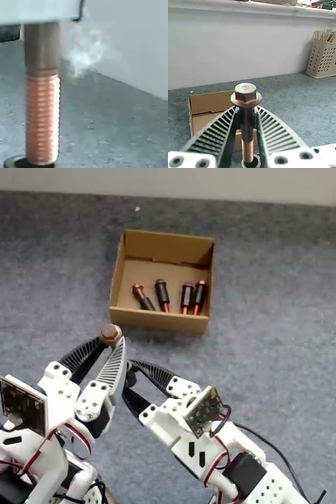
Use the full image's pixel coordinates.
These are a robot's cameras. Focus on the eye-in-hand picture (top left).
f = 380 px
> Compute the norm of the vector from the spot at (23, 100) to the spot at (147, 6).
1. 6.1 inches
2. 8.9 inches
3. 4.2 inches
2
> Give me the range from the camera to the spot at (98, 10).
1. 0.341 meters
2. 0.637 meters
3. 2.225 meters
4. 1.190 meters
2
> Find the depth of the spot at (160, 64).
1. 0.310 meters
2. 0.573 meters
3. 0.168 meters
2
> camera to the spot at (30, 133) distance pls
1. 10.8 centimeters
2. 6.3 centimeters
1
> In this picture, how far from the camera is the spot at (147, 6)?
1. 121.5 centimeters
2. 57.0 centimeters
2
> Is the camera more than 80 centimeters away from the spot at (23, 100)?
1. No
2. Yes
1
